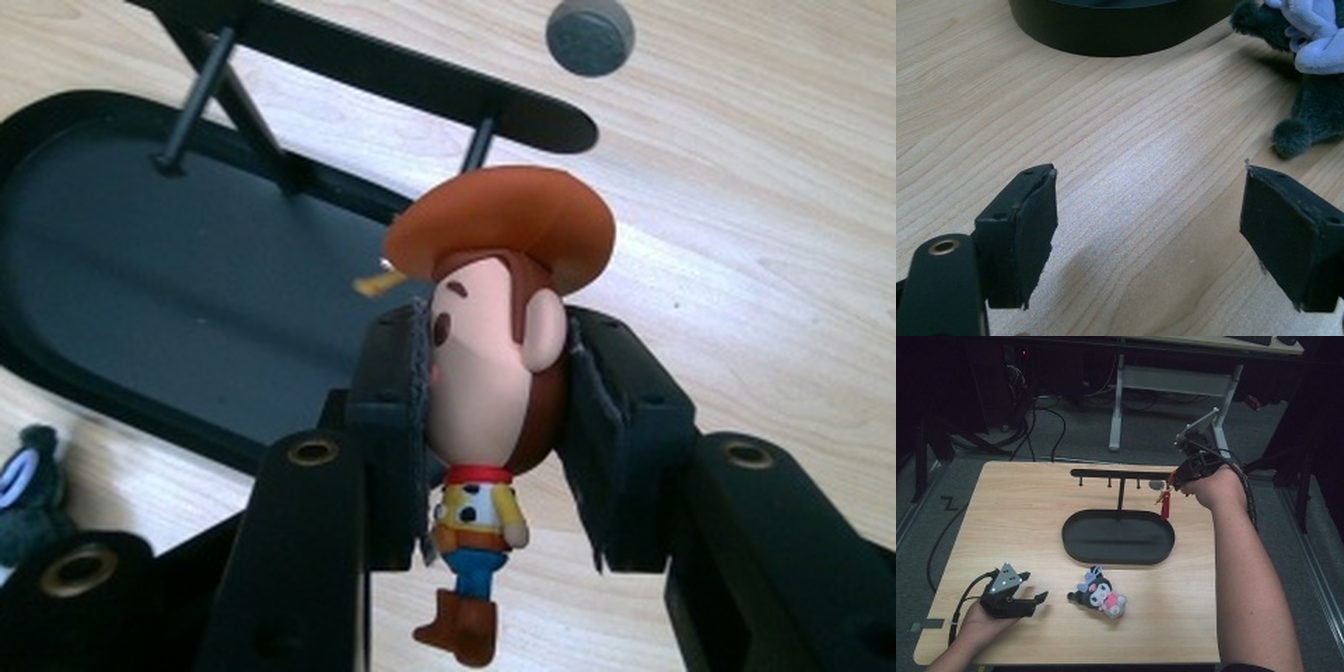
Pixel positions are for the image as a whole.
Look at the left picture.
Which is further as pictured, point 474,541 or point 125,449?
point 125,449

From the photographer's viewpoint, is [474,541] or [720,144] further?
[720,144]

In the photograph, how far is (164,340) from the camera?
0.32 meters

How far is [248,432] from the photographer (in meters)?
0.32

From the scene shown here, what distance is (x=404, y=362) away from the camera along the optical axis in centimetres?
8.6

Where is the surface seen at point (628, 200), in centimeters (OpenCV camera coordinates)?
(9.8, -7.4, 33.1)

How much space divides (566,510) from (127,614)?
28.8 centimetres

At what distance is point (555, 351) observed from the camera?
3.63 inches

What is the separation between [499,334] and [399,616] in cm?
26.6

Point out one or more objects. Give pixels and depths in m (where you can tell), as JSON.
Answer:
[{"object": "tray", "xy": [60, 264], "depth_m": 0.322}, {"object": "rack", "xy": [382, 71]}, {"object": "grey disc", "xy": [591, 35], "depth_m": 0.330}]

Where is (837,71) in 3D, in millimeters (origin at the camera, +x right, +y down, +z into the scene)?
(218, -148, 339)

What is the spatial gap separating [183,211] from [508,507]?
0.30 m

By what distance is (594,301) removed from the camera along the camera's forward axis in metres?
0.33

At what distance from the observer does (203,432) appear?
31.7 cm

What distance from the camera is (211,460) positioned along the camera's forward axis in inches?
12.18

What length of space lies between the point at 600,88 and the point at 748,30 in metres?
0.09

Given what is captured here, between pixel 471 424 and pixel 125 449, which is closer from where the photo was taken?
pixel 471 424

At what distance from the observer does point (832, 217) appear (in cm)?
33.2
